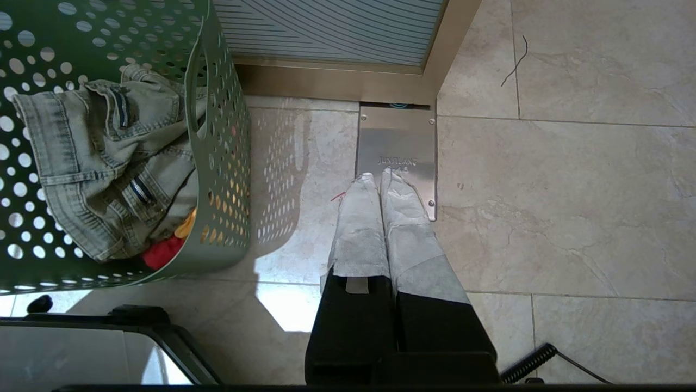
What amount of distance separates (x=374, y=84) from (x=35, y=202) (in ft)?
1.739

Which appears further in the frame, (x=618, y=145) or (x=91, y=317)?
(x=618, y=145)

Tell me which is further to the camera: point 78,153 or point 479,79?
point 479,79

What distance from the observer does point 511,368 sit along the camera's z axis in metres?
0.592

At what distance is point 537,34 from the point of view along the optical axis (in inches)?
28.05

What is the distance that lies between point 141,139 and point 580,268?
0.767 metres

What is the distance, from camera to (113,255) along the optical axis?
533mm

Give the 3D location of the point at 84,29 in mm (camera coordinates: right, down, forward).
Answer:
(-375, -233, 492)

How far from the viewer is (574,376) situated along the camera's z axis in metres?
0.604

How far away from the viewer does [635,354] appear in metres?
0.595

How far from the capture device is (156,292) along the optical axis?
2.036 ft

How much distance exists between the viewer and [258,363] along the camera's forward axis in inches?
23.65

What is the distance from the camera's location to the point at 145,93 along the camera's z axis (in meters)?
0.547

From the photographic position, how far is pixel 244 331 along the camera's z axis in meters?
0.611

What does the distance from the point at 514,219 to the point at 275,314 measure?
1.554ft

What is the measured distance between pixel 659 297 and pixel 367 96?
2.088ft

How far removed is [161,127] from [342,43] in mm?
308

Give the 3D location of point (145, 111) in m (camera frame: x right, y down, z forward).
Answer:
(-0.315, -0.128, 0.539)

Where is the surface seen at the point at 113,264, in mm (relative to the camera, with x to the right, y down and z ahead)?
(-370, 109, 544)

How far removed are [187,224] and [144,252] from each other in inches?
3.86

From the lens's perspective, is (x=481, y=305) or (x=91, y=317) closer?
(x=91, y=317)
